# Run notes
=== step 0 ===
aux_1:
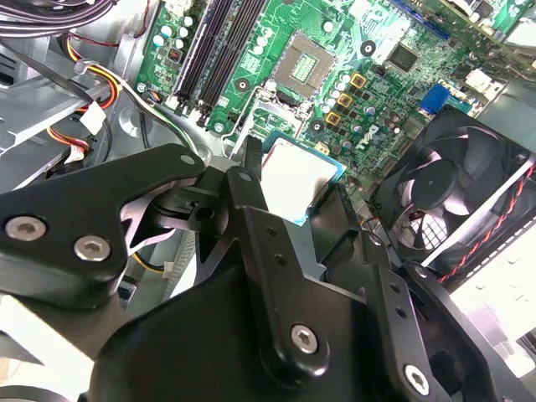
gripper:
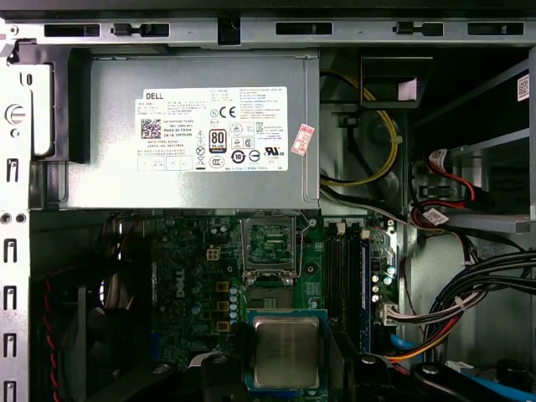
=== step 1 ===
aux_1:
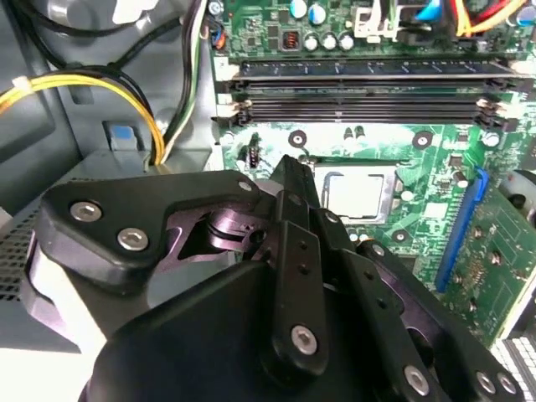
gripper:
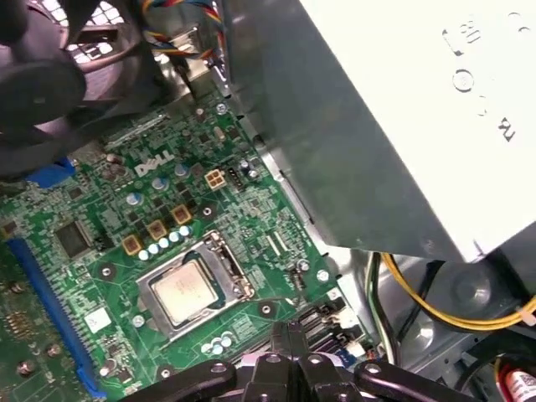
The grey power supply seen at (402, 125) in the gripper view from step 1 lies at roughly 9 centimeters from the camera.
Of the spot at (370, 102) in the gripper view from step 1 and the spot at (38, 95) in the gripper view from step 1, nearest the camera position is the spot at (370, 102) in the gripper view from step 1.
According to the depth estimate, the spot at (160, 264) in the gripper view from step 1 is 21 centimeters from the camera.
